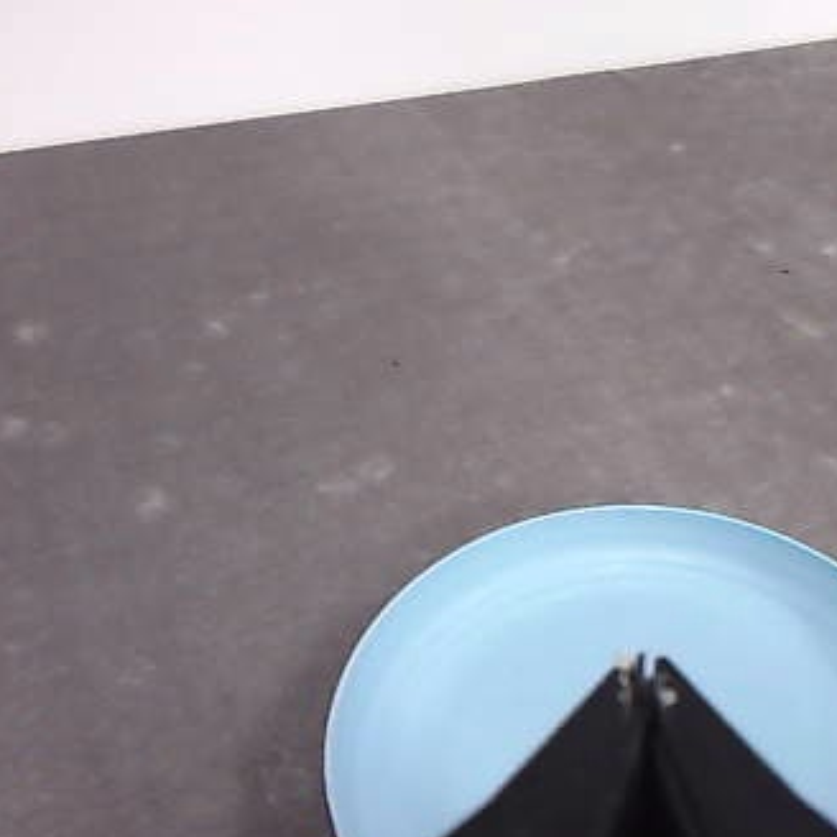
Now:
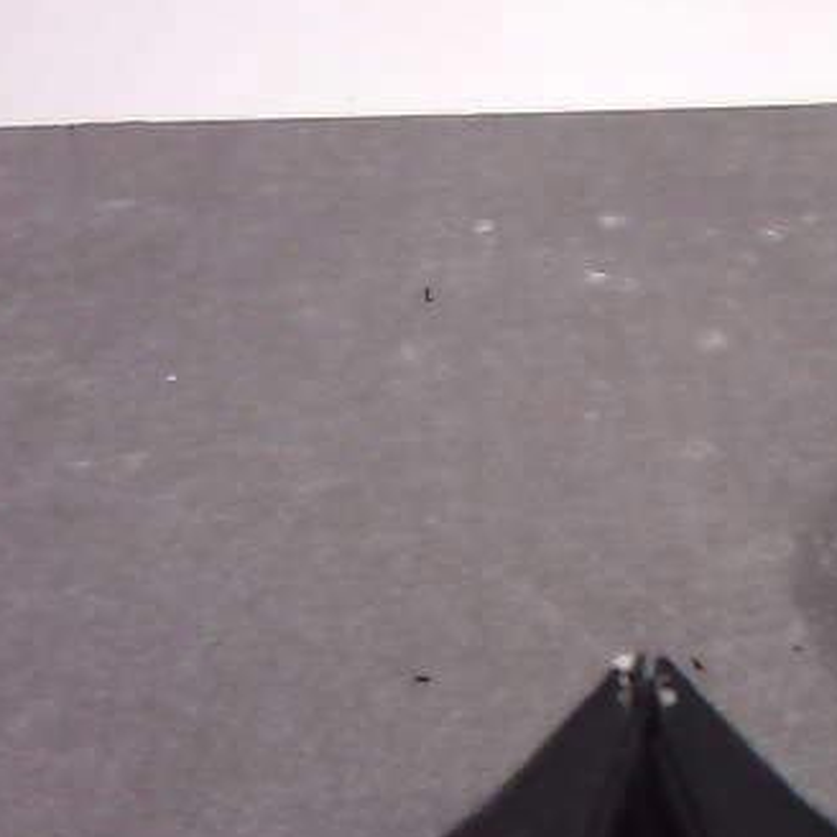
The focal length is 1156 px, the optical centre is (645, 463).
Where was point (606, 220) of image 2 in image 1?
[22, 335]
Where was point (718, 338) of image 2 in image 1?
[158, 498]
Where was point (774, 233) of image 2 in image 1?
[219, 326]
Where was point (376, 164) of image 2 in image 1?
out of view
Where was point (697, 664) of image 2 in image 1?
out of view
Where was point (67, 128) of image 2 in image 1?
out of view
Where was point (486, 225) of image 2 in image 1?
out of view
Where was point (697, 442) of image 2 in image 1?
[137, 660]
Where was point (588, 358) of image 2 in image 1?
[7, 559]
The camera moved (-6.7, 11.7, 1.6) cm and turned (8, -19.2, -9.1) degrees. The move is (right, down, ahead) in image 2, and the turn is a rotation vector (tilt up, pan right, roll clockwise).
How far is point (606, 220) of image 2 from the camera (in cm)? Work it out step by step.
In image 1: (22, 335)
Lens distortion: small
Corrected for the turn = (22, 335) rotated by (-8, 19.2, 9.1) degrees = (474, 446)
Disparity in y = 446 - 220 = 226 px
Pixels from centre = 446 - 463 = -17 px
Depth = (focal length * move down - pixels from centre * move ahead) / disparity = (1156 * 11.7 - (-17) * 1.6) / 226 = (13525.2 - (-27.2)) / 226 = 13552.4 / 226 = 60.0 cm
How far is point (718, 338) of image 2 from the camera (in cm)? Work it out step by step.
In image 1: (158, 498)
Lens distortion: small
Corrected for the turn = (158, 498) rotated by (-8, 19.2, 9.1) degrees = (556, 610)
Disparity in y = 610 - 338 = 272 px
Pixels from centre = 610 - 463 = 147 px
Depth = (focal length * move down - pixels from centre * move ahead) / disparity = (1156 * 11.7 - 147 * 1.6) / 272 = (13525.2 - 235.2) / 272 = 13290 / 272 = 48.9 cm
